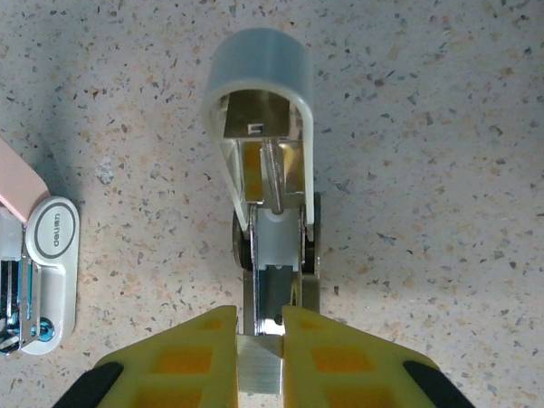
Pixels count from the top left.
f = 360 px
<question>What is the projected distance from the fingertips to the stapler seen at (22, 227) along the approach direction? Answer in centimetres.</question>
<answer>3.7</answer>
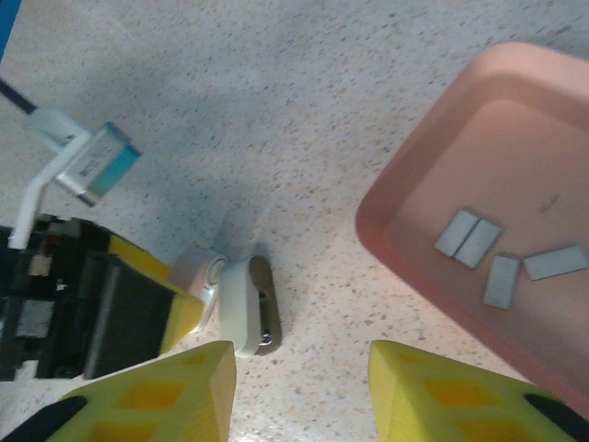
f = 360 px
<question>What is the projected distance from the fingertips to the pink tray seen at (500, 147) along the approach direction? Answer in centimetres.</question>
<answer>14.0</answer>
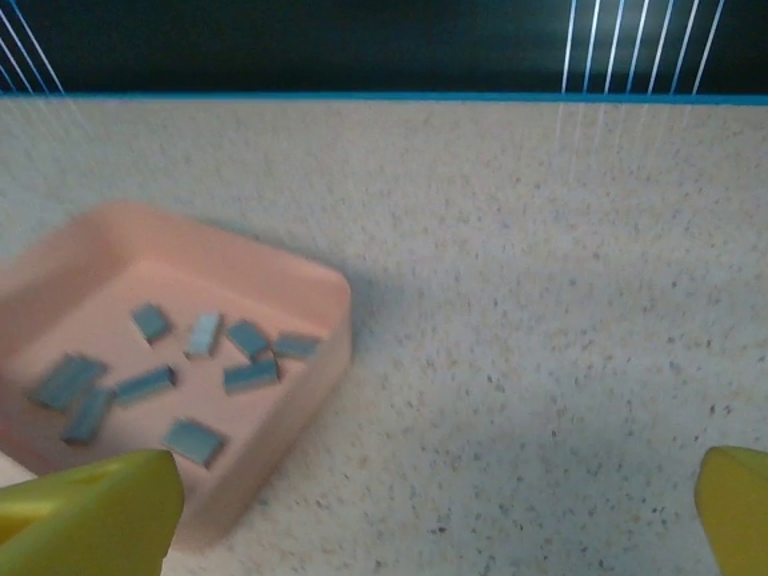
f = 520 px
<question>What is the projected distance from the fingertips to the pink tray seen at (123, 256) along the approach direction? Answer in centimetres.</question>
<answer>21.9</answer>
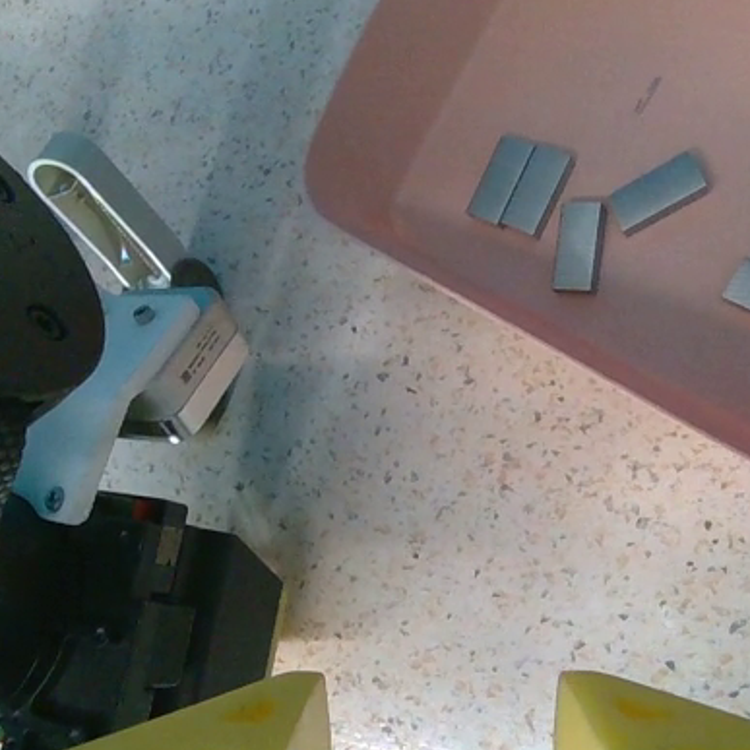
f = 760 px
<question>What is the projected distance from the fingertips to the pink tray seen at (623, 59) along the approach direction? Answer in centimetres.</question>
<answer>18.9</answer>
